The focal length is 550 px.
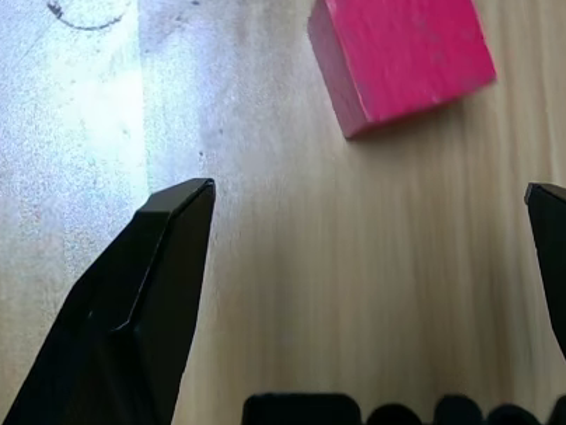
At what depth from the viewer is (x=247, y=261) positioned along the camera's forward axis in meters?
0.18

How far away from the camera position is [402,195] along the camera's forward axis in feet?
0.60

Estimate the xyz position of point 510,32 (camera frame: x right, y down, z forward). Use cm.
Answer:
(8.0, -6.3, 18.5)

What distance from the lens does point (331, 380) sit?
180mm

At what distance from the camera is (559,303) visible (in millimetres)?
110

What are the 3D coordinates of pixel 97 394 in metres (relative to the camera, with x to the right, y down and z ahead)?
(-0.025, 0.025, 0.079)

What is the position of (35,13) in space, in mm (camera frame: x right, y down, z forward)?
(-79, -63, 177)

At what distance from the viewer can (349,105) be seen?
159 mm

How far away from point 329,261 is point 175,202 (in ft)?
0.27

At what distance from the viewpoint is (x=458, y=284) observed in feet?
0.60

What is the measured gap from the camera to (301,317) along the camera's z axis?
180 millimetres

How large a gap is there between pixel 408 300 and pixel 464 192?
0.134 feet

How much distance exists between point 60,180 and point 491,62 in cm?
13.4

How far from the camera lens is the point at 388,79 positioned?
14.4 cm

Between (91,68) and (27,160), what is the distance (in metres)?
0.04

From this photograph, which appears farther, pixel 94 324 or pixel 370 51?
pixel 370 51

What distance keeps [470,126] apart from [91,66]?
0.415 ft

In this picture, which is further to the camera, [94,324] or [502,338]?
[502,338]

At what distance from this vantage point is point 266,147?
0.18 meters

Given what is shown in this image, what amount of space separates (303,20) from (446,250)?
91 millimetres

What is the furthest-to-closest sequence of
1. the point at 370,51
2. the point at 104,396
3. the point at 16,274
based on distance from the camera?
the point at 16,274 → the point at 370,51 → the point at 104,396

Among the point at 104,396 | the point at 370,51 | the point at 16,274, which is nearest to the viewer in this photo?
the point at 104,396

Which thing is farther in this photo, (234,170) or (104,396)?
(234,170)
